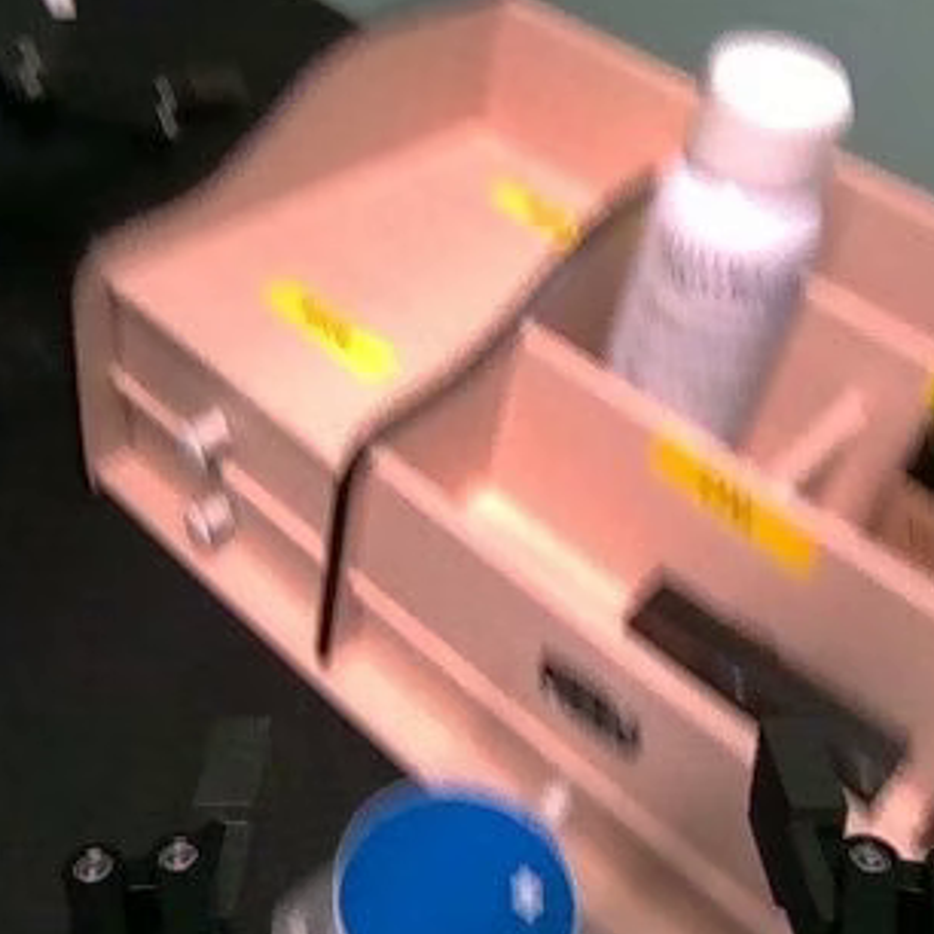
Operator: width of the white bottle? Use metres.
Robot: About 0.042 metres
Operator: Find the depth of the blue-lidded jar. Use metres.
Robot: About 0.257 metres
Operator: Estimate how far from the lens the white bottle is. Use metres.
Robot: About 0.290 metres
